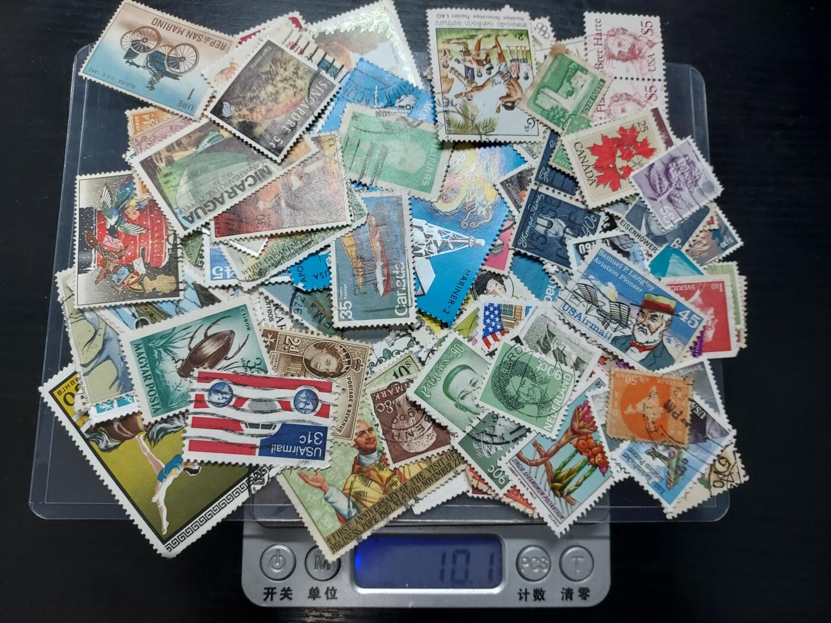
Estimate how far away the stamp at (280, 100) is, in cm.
17.2
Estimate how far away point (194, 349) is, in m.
0.159
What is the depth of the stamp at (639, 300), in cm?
16.5
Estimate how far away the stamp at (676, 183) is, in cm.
17.9
